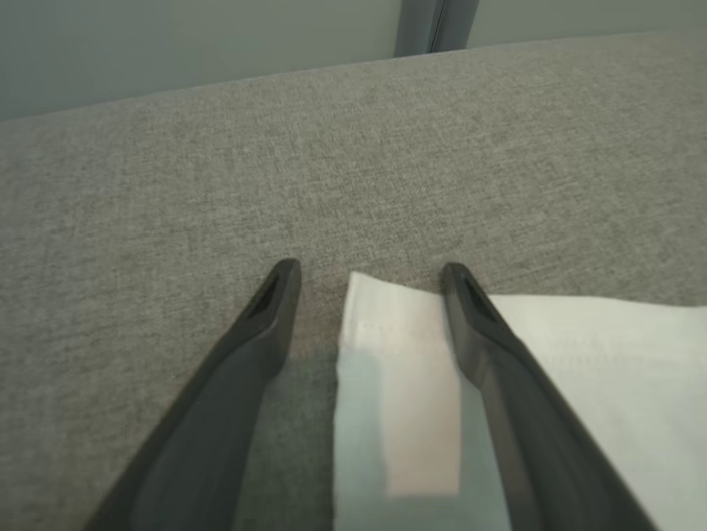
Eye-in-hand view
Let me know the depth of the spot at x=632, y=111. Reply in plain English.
Looks like 5.8 inches.

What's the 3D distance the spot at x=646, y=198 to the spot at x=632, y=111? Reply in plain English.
The distance is about 1.9 inches.

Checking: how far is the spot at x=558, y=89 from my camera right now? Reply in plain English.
About 6.0 inches from the camera.

